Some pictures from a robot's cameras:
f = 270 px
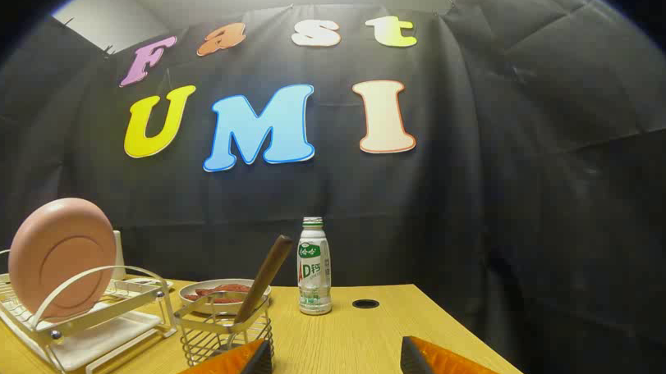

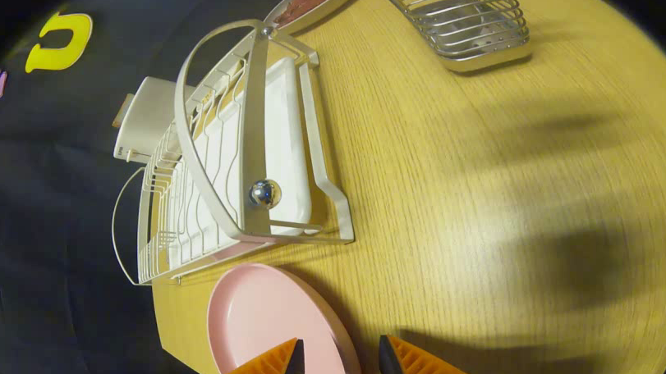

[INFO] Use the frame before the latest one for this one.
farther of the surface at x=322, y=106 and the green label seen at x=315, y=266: The surface at x=322, y=106.
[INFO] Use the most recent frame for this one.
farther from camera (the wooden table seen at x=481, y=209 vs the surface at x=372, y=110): The surface at x=372, y=110.
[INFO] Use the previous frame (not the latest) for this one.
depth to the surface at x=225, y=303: 41 cm.
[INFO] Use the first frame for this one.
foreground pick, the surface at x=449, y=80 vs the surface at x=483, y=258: The surface at x=483, y=258.
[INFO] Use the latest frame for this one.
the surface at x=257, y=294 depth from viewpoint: 22 cm.
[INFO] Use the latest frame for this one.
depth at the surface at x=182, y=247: 39 cm.
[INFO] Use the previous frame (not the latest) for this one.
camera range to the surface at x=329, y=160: 76 cm.
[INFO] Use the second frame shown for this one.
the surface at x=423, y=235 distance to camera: 14 cm.
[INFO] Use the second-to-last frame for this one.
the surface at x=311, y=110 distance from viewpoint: 81 cm.
